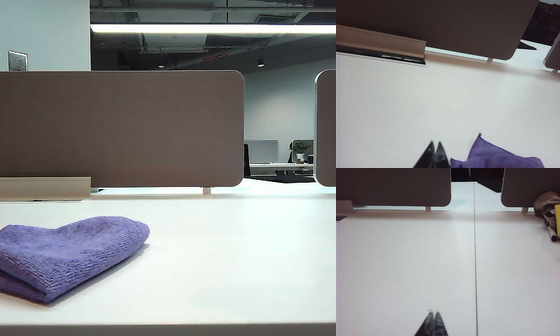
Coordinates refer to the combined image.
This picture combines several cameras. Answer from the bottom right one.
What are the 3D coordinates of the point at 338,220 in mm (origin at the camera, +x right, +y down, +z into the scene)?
(-433, -120, 621)

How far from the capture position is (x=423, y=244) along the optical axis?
1.467 ft

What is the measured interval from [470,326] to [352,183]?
0.713m

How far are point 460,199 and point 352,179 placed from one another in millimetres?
495

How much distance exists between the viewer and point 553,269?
13.46 inches

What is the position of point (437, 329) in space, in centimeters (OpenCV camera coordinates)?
(-1.9, 11.3, 23.2)

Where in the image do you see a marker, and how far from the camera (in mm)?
(551, 232), 463 mm

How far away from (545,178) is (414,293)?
59.2 cm

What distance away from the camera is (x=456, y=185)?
3.879 feet

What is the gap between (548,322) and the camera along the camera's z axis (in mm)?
237

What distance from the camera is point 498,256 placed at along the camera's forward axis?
1.276 ft

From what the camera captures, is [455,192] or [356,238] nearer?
[356,238]

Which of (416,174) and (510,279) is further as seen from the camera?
(416,174)

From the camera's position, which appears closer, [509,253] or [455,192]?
[509,253]

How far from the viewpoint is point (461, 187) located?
1.113 meters

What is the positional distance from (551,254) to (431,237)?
32.1 cm

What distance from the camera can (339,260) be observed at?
1.282ft

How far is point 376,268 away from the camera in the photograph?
35.9 cm
